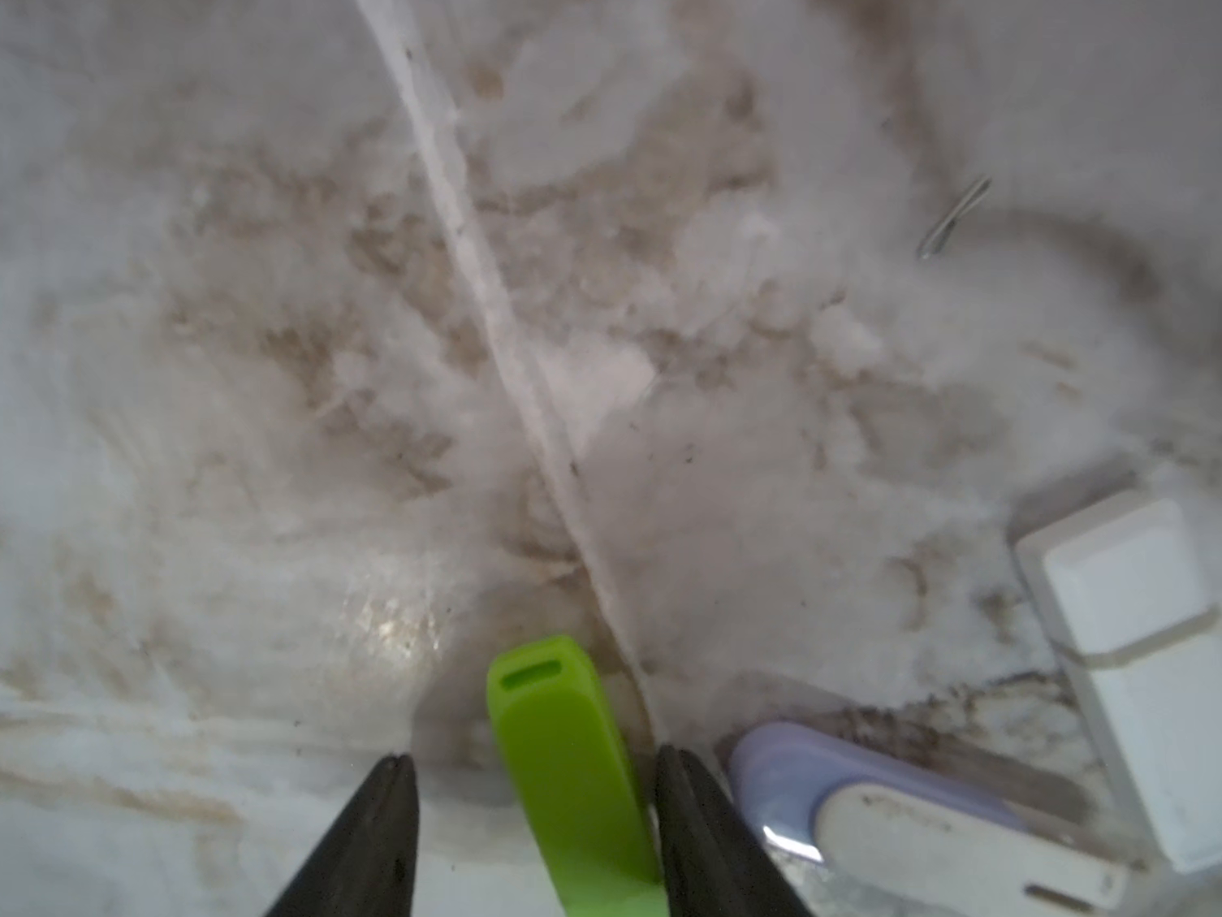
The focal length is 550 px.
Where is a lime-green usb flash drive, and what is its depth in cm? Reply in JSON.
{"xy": [559, 750], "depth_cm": 8.5}
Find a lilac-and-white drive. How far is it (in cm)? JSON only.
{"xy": [908, 815], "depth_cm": 8.1}
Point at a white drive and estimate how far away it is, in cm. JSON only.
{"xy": [1151, 665], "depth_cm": 7.6}
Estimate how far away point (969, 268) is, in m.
0.078
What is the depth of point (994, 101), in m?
0.074
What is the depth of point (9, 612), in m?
0.103
